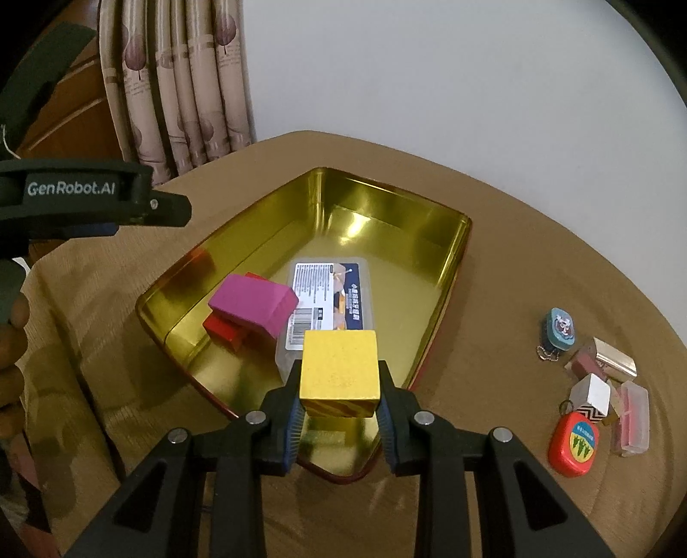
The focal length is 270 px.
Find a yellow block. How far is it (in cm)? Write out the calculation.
Location: (339, 371)
Edges: (300, 374), (378, 374)
Apparent size = 378 - 300 = 78 px
Real size ≈ 2.9 cm
Distance from the camera = focal length × real size / apparent size = 270 × 2.9 / 78 = 10.0 cm
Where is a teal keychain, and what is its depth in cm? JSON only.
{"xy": [560, 329], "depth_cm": 16.8}
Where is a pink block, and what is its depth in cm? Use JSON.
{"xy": [253, 307], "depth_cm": 15.2}
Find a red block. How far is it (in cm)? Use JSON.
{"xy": [223, 329], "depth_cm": 16.6}
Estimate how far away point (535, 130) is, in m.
0.265
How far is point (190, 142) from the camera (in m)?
0.613
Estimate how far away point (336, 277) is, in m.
0.173
